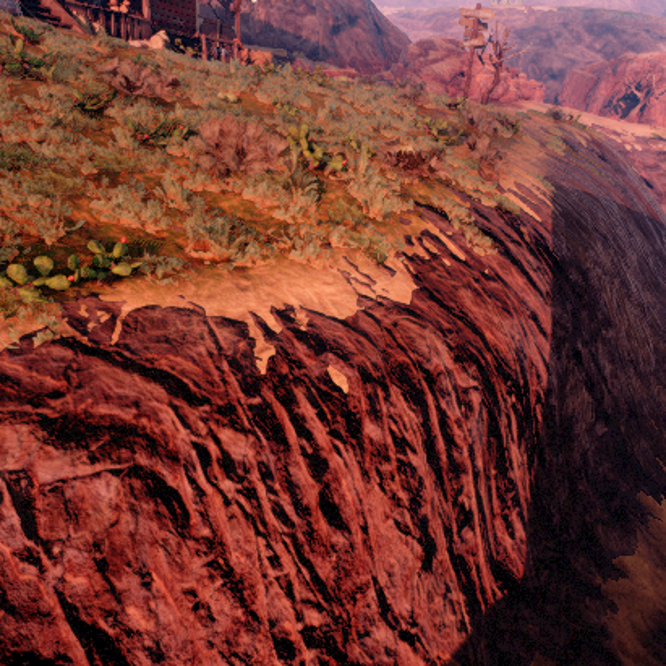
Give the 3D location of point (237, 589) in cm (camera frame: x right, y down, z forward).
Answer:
(-78, 216, 436)

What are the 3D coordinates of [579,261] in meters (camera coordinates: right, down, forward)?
(5.27, -1.51, 10.60)

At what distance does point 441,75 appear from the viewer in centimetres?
3304

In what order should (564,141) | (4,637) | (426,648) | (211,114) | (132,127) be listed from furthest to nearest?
(564,141)
(211,114)
(132,127)
(426,648)
(4,637)

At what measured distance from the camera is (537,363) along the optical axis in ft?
25.4

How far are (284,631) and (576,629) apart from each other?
4.62 metres

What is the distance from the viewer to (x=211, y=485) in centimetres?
443

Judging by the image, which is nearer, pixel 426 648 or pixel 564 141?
pixel 426 648

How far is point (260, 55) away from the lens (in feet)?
77.4

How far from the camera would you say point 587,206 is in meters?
13.3

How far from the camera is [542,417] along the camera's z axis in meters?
7.77

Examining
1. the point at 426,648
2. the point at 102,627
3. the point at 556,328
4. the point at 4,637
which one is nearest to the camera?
the point at 4,637

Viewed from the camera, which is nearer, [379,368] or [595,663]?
[379,368]

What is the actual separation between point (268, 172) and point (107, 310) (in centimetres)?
388

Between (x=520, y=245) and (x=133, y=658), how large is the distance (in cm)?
834

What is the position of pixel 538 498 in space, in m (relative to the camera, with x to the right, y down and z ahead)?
(3.19, 2.56, 7.56)

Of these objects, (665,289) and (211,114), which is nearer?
(211,114)

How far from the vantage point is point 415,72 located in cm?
3420

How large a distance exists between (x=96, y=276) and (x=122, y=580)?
8.87 feet

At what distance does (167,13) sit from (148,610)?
72.1 ft

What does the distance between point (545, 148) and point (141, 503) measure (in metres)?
16.4

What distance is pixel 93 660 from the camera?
380cm

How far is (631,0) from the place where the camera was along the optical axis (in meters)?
72.6
